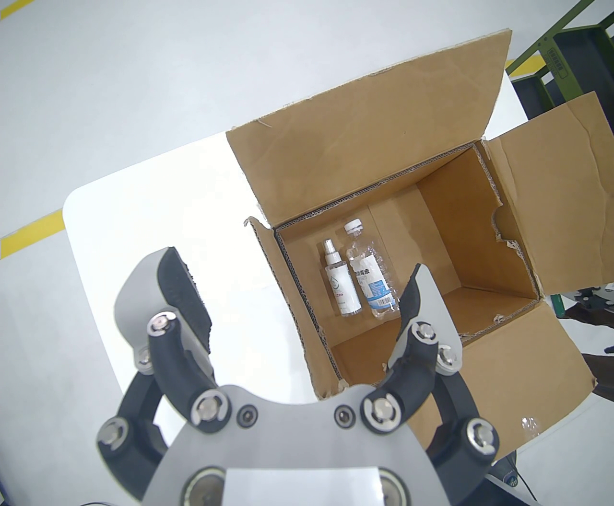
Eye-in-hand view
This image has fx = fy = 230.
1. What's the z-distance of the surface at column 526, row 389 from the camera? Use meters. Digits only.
0.248
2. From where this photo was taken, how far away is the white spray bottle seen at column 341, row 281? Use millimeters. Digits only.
399
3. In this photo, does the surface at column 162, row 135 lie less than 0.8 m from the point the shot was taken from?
no
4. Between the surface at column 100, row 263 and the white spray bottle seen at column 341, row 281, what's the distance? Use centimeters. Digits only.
45.9
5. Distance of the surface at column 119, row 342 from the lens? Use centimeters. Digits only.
42.1
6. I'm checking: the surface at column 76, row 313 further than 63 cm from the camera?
yes
